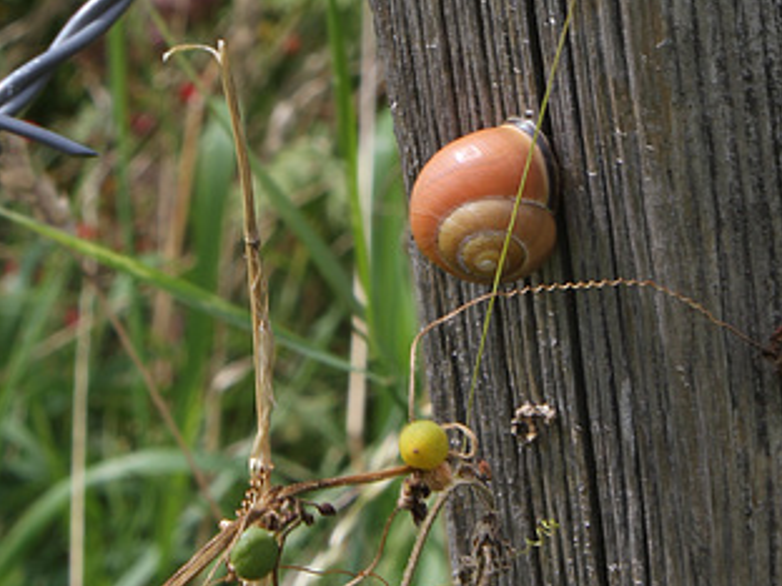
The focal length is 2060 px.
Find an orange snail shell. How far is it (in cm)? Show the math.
Location: (487, 204)
Endpoints: (447, 271), (532, 123)
Size in the image = √((532 − 447)² + (271 − 123)²) = 171 px
Actual size ≈ 2.2 cm
Distance = focal length × actual size / size in the image = 2060 × 2.2 / 171 = 26.5 cm
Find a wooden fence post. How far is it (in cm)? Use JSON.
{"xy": [660, 56], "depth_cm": 26.5}
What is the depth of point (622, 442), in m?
0.28
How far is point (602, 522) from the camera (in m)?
0.28
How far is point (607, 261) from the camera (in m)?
0.27
